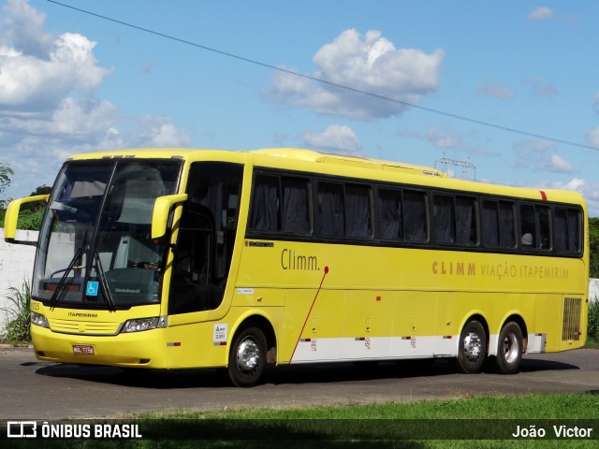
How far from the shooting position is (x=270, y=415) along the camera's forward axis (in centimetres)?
1312

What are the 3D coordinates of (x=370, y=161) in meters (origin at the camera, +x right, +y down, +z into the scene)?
(1.27, -1.14, 21.36)

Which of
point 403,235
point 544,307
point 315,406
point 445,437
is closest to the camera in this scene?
point 445,437

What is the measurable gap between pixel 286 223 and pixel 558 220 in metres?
8.97

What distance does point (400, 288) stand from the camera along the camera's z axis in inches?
835

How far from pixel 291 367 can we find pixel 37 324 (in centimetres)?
736

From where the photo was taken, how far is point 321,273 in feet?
63.4

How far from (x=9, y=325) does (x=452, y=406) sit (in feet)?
38.1

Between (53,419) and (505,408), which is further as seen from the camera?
(505,408)

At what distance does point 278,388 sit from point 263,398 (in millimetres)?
2027

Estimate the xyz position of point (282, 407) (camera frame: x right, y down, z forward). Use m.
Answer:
(-0.21, 2.26, 14.65)

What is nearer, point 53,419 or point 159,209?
point 53,419

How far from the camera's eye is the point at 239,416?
12836 millimetres

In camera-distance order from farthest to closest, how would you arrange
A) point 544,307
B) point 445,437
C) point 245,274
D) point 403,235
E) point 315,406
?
1. point 544,307
2. point 403,235
3. point 245,274
4. point 315,406
5. point 445,437

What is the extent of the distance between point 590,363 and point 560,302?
4.41 m

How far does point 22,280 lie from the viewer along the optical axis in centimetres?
2391

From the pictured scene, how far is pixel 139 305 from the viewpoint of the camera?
1642 centimetres

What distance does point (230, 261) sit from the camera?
17.5m

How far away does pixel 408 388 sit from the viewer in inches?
760

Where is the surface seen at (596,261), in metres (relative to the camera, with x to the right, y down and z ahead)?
(12.12, 1.51, 48.38)

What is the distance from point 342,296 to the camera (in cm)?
1989

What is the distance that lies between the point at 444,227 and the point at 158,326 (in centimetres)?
763
